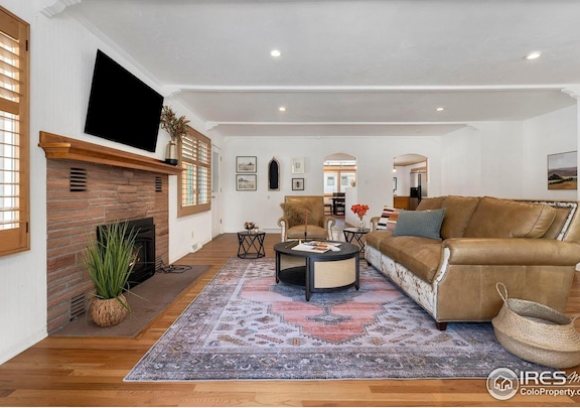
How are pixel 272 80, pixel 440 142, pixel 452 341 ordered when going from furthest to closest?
pixel 440 142 > pixel 272 80 > pixel 452 341

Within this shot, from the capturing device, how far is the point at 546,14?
8.07 feet

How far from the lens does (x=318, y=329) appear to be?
2358mm

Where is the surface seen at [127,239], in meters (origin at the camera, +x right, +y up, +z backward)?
(-1.61, -0.35, -3.07)

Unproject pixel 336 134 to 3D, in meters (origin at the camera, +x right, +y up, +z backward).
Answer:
(1.16, 1.72, -7.72)

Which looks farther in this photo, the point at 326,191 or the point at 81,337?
the point at 326,191

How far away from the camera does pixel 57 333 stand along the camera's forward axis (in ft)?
7.45

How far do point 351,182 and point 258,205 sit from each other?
22.5 feet

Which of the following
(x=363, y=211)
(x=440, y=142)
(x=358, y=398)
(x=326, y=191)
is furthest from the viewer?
(x=326, y=191)

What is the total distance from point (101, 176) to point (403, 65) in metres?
3.31

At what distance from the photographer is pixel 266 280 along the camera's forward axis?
144 inches

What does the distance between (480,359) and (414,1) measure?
2495 mm

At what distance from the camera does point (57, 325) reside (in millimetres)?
2349

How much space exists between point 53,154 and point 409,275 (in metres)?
3.03

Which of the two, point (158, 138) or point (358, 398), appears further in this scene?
point (158, 138)

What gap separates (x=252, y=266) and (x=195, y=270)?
0.76 meters

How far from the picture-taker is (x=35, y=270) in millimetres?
2140

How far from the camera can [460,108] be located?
17.4ft

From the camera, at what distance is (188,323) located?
2.47 m

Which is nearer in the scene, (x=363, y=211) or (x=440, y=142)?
(x=363, y=211)

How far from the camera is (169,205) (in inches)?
173

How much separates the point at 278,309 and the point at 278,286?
26.3 inches

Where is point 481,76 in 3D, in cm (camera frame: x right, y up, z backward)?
(232, 155, -377)
